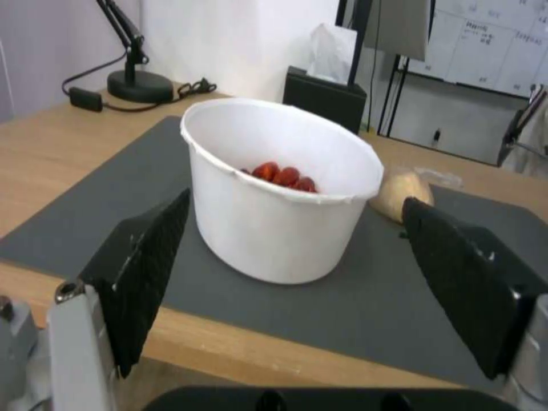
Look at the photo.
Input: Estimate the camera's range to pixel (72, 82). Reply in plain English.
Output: It's about 0.781m away.
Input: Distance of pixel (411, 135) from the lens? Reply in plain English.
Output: It's about 2.949m away.
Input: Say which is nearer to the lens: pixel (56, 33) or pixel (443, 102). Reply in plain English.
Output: Pixel (56, 33), I think.
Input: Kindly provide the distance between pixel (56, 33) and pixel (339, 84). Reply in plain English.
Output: Estimated: 0.786m.
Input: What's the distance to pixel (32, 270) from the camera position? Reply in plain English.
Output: That's 0.243m.
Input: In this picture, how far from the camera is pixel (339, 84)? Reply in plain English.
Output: 0.696m.
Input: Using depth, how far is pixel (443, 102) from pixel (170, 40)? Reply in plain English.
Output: Around 2.905m.
